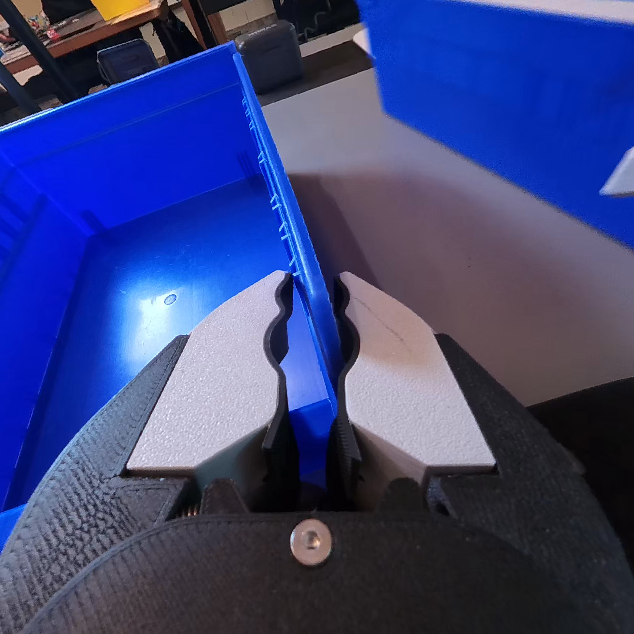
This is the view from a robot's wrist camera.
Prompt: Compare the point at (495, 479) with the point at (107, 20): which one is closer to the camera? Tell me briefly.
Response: It's the point at (495, 479).

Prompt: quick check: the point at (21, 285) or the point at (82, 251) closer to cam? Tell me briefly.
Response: Looks like the point at (21, 285).

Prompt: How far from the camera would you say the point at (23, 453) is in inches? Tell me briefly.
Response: It's about 8.1 inches away.

